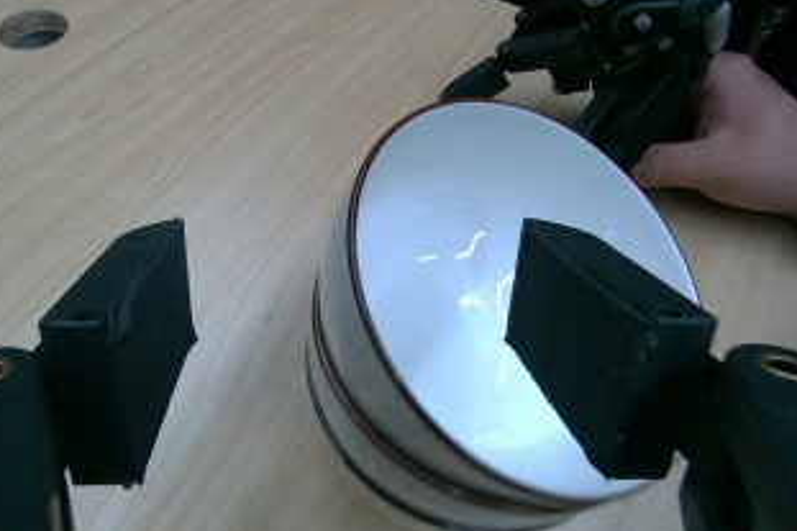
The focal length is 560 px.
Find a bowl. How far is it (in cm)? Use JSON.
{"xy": [398, 427], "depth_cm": 15.6}
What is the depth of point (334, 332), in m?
0.169
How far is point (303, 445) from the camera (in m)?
0.247
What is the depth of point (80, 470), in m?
0.080
